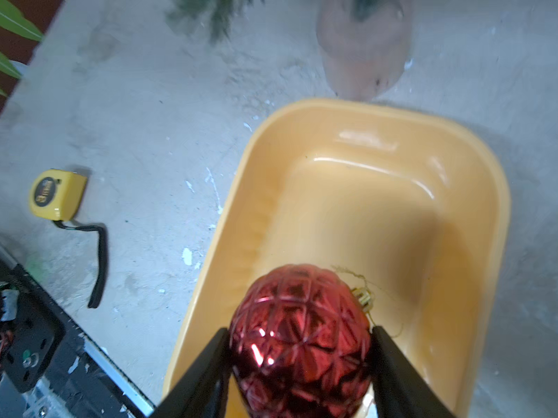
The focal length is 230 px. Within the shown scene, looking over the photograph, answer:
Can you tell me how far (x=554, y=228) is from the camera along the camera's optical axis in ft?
0.505

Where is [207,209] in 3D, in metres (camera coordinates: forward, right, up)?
(0.257, -0.074, -0.001)

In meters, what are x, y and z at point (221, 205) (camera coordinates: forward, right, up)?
(0.253, -0.059, 0.003)

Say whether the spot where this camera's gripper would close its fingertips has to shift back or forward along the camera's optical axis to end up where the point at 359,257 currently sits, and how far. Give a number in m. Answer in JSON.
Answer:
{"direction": "forward", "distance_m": 0.098}

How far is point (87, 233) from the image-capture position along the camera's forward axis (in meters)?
0.309

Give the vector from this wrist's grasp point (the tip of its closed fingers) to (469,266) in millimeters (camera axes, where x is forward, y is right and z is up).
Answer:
(32, 103, 19)

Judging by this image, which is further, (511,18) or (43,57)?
(43,57)

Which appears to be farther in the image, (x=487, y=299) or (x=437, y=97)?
(x=437, y=97)

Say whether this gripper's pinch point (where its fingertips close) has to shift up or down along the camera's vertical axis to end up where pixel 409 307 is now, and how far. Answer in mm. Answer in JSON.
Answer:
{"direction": "down", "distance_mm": 20}

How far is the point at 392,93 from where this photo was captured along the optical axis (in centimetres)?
21.3

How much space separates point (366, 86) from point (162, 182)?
24.0 centimetres

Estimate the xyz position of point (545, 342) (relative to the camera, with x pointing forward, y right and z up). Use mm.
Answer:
(145, 183, -85)

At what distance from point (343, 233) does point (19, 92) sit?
567mm

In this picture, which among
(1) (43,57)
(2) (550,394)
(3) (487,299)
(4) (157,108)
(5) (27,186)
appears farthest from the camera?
(1) (43,57)

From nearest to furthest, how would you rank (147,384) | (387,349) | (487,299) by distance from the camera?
(387,349), (487,299), (147,384)

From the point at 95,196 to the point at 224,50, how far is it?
9.29 inches

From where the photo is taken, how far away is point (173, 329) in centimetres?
24.5

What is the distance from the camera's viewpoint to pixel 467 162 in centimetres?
13.4

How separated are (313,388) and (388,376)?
22 millimetres

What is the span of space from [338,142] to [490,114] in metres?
0.127

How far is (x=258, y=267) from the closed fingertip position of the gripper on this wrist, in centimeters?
12.8

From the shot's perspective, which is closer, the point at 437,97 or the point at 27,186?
the point at 437,97

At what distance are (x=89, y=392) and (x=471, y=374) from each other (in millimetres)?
345

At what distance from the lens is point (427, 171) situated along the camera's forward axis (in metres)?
0.173

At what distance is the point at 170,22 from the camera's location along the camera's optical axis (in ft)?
1.096

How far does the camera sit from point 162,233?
0.271 meters

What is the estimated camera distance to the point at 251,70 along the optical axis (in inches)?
10.72
